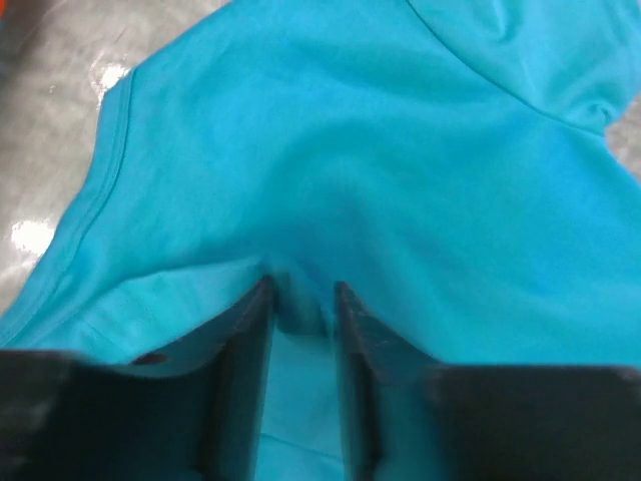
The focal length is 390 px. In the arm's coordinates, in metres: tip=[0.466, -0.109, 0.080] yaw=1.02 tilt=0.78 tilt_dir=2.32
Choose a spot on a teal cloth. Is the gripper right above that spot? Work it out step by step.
Teal cloth: pixel (381, 151)
Going straight down, the gripper lands at: (282, 262)
Offset right in the picture ≈ 0.053 m
Offset up in the picture ≈ 0.057 m
Picture right, in the arm's axes = (cos(yaw), sin(yaw)) = (cos(1.02), sin(1.02)) = (0.523, 0.852)
Picture up, in the arm's axes = (-sin(yaw), cos(yaw)) = (-0.852, 0.523)
Move = offset right × picture right + offset up × picture up = 0.053 × (0.523, 0.852) + 0.057 × (-0.852, 0.523) = (-0.021, 0.075) m
New position = tip + move = (0.466, -0.109) + (-0.021, 0.075) = (0.445, -0.034) m
Length of the move = √((-0.021)² + 0.075²) = 0.078 m
Lined up (within 0.02 m)? 0.078 ≥ 0.02, so no
